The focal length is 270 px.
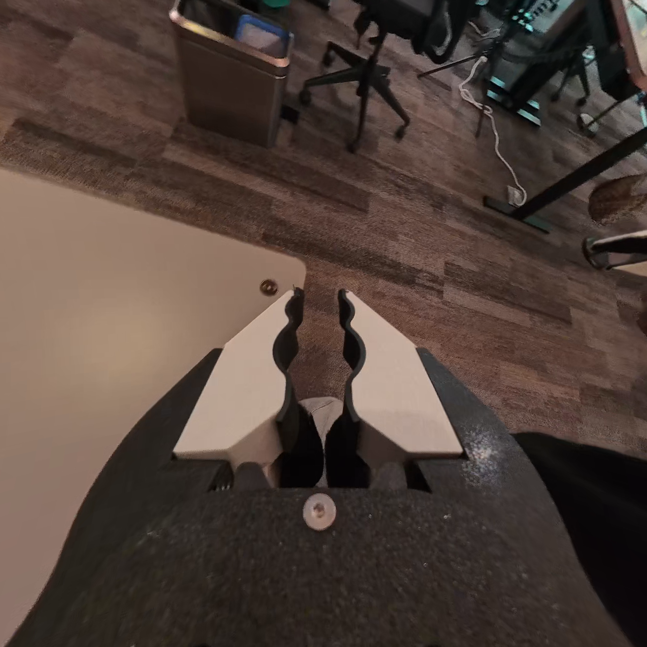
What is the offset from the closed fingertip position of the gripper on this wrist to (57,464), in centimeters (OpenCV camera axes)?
(-35.6, 20.4, 21.1)

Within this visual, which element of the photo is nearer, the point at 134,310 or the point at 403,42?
the point at 134,310

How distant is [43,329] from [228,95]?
1.229m

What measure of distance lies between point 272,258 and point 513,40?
12.034 feet

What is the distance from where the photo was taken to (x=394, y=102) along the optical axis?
155.1cm

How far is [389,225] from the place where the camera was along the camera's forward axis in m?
1.505

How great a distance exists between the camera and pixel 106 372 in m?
0.405

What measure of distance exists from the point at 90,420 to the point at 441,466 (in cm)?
49.3

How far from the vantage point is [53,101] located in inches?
43.79

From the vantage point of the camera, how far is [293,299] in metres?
0.127

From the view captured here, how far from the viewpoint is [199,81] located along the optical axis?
110.5 centimetres

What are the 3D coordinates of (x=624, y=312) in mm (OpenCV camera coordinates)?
(2215, -78, 1997)

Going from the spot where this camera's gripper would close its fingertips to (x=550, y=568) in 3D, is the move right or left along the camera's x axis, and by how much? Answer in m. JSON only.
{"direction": "right", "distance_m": 0.039}

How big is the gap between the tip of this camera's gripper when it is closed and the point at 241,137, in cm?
153.4

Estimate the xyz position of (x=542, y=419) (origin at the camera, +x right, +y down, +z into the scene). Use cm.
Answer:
(122.6, 53.5, 152.1)

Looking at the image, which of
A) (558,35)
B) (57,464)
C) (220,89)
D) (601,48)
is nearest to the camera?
(57,464)

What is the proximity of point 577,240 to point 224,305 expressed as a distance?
2.641m

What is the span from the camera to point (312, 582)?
42 millimetres

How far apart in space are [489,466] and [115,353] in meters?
0.500

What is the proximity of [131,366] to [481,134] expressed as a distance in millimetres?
2569

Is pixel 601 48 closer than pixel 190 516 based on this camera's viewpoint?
No

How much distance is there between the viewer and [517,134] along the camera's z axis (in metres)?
2.120

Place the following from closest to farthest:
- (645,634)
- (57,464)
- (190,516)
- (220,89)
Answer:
(190,516) → (645,634) → (57,464) → (220,89)

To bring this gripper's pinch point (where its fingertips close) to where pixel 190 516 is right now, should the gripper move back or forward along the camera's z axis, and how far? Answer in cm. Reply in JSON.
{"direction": "back", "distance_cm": 10.3}

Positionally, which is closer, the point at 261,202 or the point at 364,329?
the point at 364,329

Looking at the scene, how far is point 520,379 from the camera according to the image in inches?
60.60

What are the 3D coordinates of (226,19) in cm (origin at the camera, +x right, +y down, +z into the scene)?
(-37.6, -118.3, 105.5)
